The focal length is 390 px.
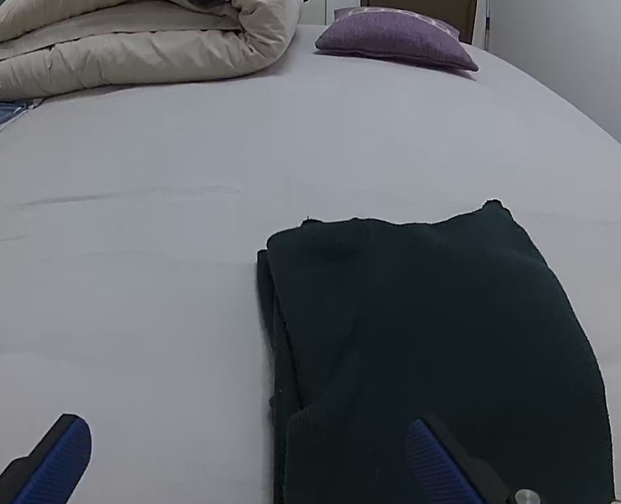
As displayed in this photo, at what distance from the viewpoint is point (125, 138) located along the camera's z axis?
50.8cm

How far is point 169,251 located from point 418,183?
284 mm

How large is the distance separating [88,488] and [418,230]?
30.1cm

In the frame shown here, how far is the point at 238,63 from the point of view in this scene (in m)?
0.69

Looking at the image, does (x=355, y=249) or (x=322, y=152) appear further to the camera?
(x=322, y=152)

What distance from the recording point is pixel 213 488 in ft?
0.57

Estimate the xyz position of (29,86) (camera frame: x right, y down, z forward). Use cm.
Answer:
(-64.0, -42.9, 68.3)

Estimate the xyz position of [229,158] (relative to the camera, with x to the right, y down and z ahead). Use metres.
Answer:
(-0.094, -0.114, 0.450)

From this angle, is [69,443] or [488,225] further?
[488,225]

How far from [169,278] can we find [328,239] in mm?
129

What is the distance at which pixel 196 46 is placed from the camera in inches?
26.53

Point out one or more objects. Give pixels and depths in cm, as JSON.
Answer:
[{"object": "purple cushion", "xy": [397, 39], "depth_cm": 87.2}, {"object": "dark green garment", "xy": [428, 372], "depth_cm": 21.6}, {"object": "rolled beige duvet", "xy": [146, 21], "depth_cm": 67.9}, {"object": "bed", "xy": [152, 246], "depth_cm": 32.3}]

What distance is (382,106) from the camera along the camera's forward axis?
625mm

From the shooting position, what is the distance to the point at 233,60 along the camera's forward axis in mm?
687

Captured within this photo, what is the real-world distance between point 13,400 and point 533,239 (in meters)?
0.50

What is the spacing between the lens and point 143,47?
667mm

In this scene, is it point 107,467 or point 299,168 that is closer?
point 107,467

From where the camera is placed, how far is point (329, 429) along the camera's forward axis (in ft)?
0.59
